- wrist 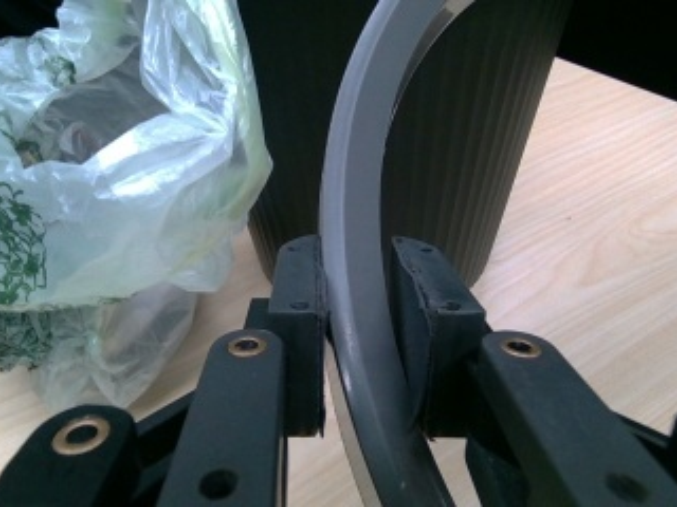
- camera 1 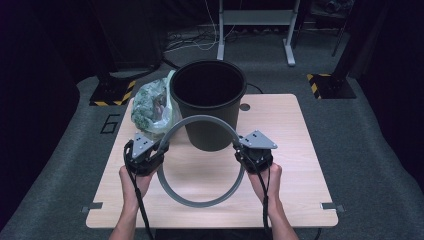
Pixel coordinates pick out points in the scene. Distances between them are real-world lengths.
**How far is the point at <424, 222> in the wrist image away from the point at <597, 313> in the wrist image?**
Around 154 mm

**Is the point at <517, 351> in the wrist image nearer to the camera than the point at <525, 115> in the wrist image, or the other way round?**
The point at <517, 351> in the wrist image

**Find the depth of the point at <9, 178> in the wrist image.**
Around 141 mm

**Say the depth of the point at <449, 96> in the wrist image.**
Around 233 mm

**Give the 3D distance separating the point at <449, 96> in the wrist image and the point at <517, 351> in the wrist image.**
Around 189 mm

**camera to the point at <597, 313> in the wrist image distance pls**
Around 334 mm

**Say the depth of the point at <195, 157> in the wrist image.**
Around 132 mm

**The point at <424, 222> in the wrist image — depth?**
Around 285 mm

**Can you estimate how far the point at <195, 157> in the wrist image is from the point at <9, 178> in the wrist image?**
Around 64 mm

